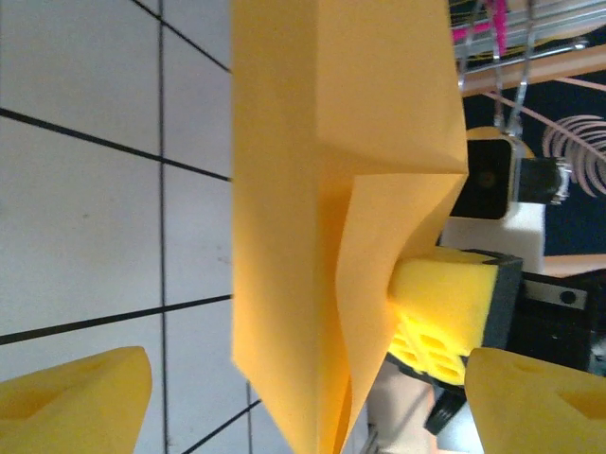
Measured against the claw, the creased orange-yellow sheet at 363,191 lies right.
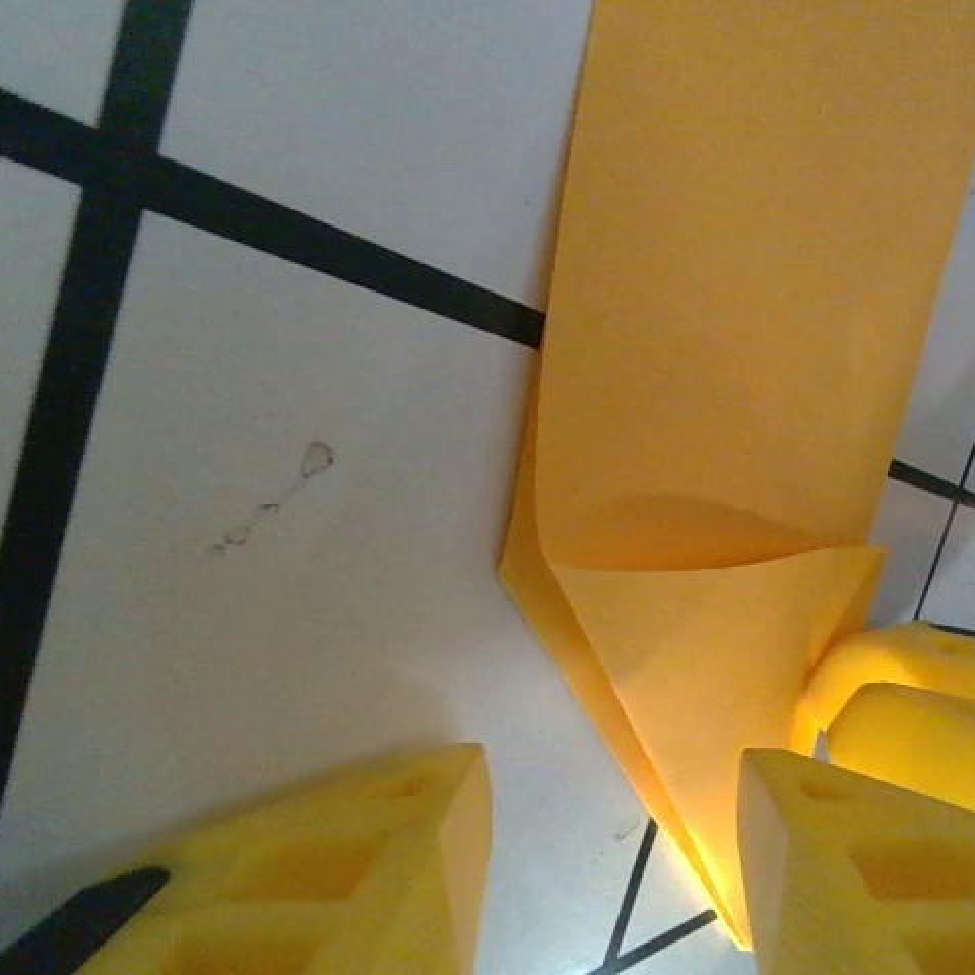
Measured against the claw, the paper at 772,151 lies right.
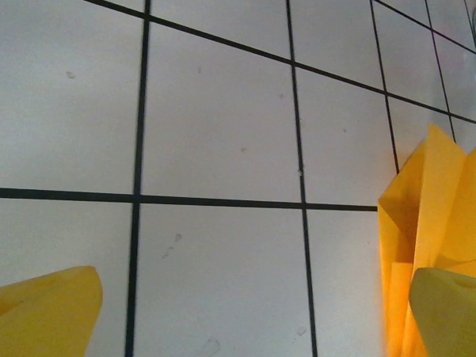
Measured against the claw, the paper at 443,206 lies right.
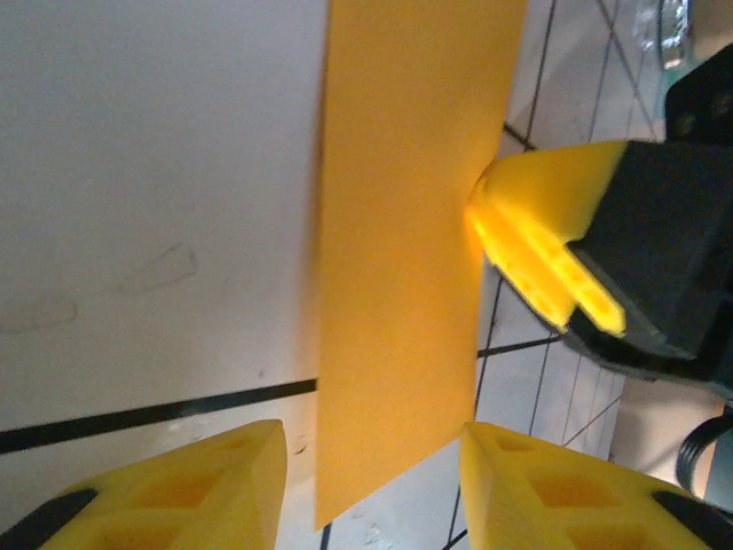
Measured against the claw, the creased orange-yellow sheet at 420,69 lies right.
